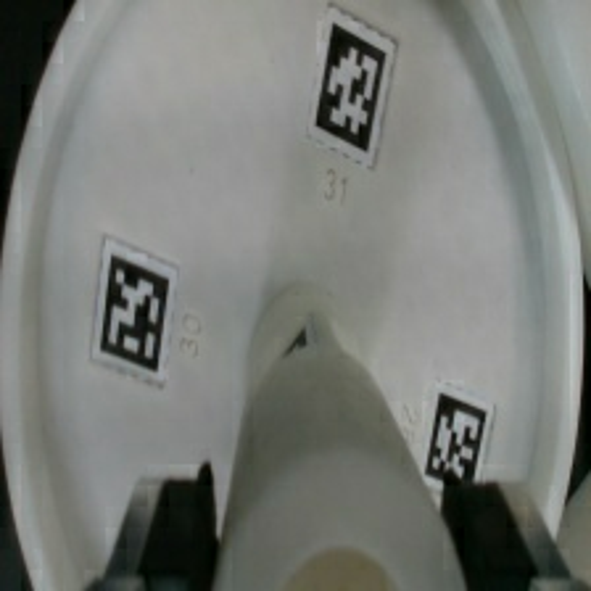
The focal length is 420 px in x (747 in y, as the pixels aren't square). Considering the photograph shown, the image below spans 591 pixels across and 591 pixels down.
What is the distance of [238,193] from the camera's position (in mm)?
152

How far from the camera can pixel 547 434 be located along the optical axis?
16.7 cm

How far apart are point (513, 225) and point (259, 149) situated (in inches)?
3.89

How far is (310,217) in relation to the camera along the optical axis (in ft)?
0.510

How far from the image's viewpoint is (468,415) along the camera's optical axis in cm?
17.0

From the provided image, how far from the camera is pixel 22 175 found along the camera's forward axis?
0.132 metres

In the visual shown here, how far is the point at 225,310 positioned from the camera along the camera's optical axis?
0.157 m

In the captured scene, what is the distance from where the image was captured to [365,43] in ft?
0.494

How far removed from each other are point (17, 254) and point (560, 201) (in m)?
0.187

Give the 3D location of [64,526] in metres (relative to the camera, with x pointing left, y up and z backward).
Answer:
(0.087, -0.049, -0.155)

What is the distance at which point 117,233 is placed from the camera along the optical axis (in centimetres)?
15.0

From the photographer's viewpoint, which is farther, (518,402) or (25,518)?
(518,402)

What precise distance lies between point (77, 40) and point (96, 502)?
0.094m

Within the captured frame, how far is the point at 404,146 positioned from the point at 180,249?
0.281ft

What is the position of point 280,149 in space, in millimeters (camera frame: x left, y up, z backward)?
(7, 29, -152)

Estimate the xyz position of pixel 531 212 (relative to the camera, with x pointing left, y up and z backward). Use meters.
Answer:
(-0.089, 0.017, -0.161)

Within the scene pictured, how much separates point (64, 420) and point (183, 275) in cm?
5.3

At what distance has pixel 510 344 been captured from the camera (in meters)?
0.168

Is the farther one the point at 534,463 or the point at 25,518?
the point at 534,463

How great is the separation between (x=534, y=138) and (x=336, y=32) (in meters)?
0.074

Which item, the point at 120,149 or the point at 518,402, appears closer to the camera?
the point at 120,149
